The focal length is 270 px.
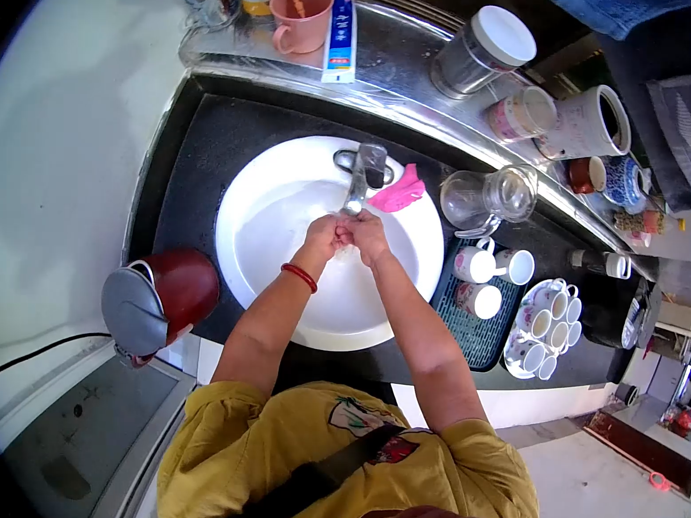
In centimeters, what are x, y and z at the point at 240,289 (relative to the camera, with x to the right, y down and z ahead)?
(-21.8, 6.2, 53.5)

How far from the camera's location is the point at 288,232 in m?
0.65

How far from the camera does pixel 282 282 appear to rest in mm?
427

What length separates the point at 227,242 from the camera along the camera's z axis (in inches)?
20.49

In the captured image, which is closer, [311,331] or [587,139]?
[587,139]

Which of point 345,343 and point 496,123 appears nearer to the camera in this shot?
point 496,123

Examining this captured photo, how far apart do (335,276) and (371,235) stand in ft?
0.65

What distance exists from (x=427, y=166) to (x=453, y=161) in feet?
0.20

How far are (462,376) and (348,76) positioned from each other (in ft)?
1.56

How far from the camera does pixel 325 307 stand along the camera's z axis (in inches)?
23.90

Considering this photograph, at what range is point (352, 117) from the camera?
509mm

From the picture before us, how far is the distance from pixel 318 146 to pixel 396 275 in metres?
0.31

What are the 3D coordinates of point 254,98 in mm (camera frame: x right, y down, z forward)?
(-202, -341, 490)

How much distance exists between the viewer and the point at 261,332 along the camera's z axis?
0.36 meters

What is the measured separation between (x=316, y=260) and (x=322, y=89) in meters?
0.31

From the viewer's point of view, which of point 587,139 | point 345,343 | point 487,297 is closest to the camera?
point 587,139

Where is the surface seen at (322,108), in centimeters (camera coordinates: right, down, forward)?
(-5.3, -30.9, 50.3)

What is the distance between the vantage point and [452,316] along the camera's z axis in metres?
0.59

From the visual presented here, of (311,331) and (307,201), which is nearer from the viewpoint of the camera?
(311,331)

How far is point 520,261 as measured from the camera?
19.98 inches

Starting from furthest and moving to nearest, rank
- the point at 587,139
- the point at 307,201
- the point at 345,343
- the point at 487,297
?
the point at 307,201, the point at 345,343, the point at 487,297, the point at 587,139

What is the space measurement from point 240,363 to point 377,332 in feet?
1.08

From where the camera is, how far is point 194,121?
48.1 centimetres
